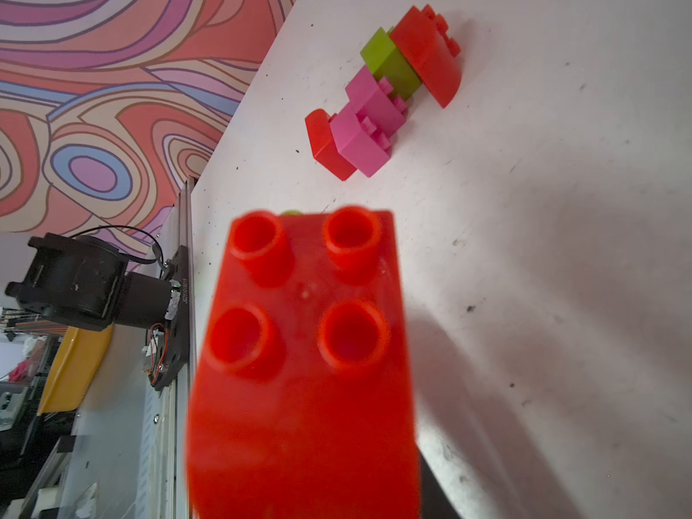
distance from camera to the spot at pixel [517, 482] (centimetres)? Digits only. 10
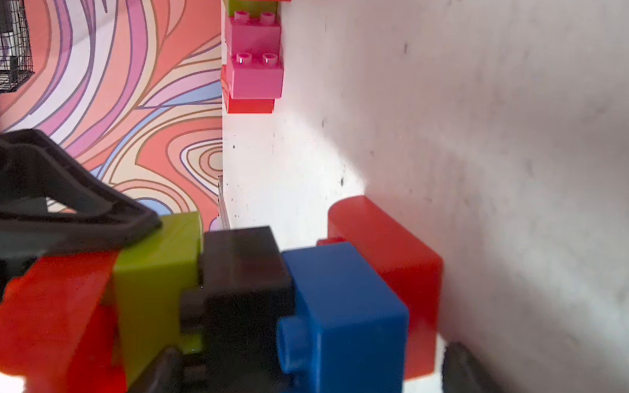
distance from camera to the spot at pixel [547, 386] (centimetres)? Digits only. 8
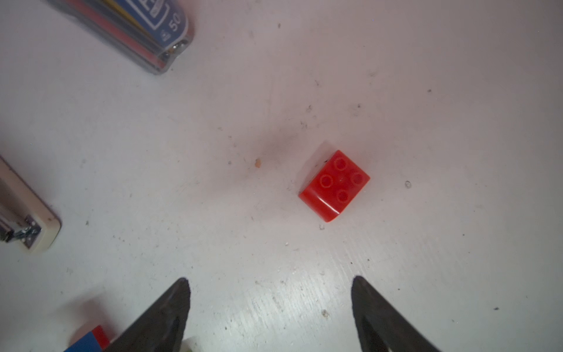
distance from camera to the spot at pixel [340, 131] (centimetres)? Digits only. 17
